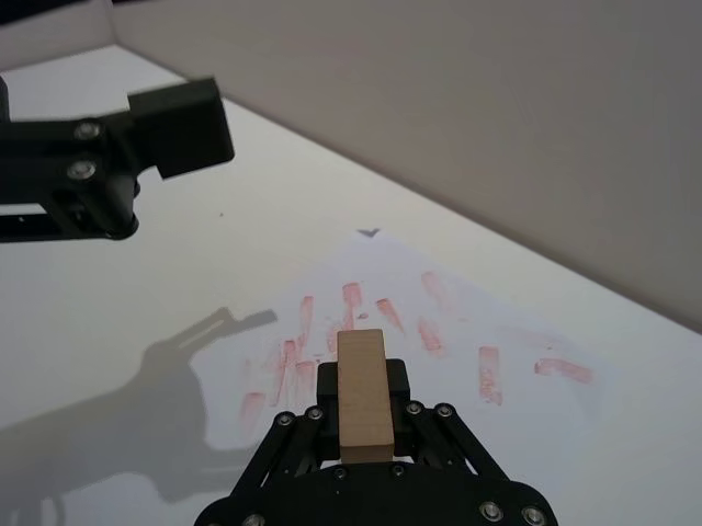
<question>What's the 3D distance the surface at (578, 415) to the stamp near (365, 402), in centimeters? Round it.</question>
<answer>18 centimeters</answer>
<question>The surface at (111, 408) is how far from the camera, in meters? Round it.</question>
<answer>0.25 meters</answer>
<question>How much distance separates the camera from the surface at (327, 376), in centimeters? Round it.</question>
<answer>16 centimeters</answer>
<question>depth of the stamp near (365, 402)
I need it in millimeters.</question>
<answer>143 millimeters</answer>
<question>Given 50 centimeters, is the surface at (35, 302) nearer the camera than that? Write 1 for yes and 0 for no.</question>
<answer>1</answer>
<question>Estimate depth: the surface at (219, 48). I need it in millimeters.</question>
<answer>476 millimeters</answer>
